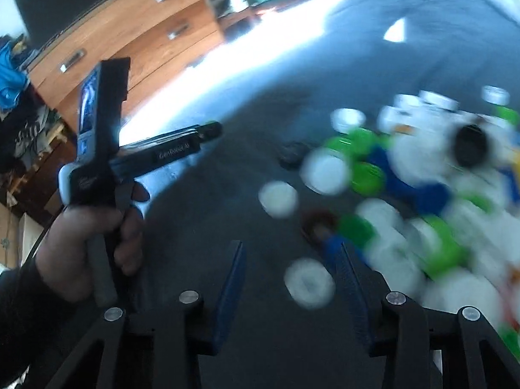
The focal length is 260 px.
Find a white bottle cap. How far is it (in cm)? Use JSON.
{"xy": [346, 120], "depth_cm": 26.5}
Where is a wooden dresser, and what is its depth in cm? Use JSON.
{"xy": [160, 22], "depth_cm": 81.8}
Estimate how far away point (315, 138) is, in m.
0.272
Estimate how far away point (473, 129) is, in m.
0.168
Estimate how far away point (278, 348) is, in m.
0.153
